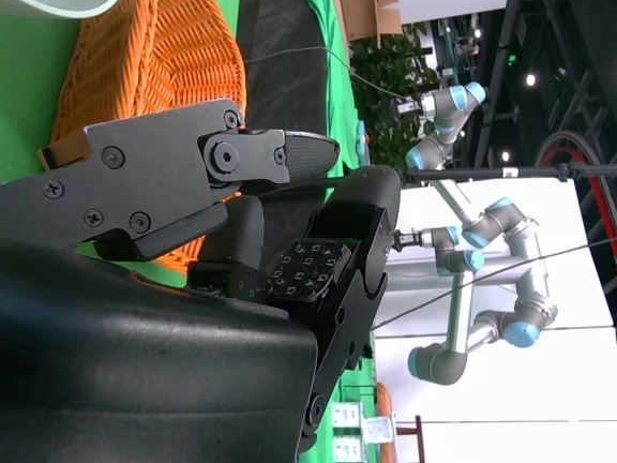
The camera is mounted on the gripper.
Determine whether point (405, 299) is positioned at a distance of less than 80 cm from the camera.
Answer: no
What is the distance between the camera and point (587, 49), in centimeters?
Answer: approx. 406.4 cm
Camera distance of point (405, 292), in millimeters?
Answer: approx. 1760 mm
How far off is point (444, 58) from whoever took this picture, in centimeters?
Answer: approx. 585.3 cm
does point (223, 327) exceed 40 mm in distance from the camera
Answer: yes
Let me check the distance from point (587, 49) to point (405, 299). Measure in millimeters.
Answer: approx. 3909 mm
